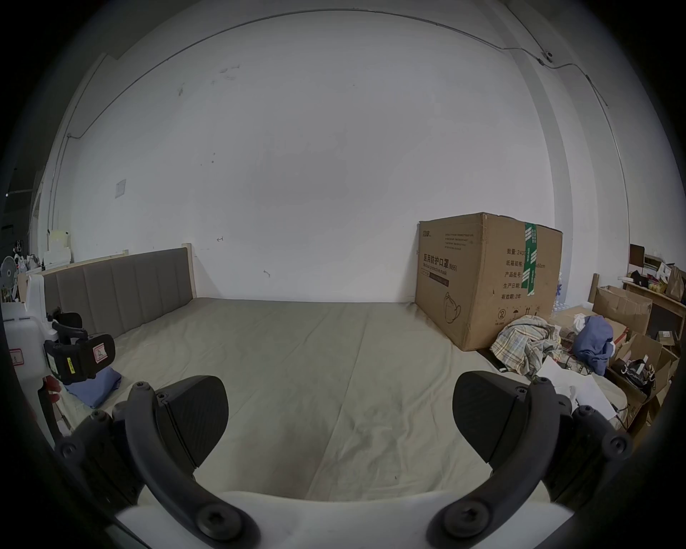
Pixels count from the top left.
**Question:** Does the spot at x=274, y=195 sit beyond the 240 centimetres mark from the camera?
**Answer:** no

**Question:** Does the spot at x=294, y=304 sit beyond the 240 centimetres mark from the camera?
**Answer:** no

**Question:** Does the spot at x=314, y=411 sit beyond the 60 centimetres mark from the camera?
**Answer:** no

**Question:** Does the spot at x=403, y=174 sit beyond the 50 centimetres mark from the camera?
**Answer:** yes

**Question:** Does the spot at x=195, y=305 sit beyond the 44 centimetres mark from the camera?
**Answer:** yes

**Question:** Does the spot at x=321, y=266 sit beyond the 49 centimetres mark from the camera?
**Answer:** yes

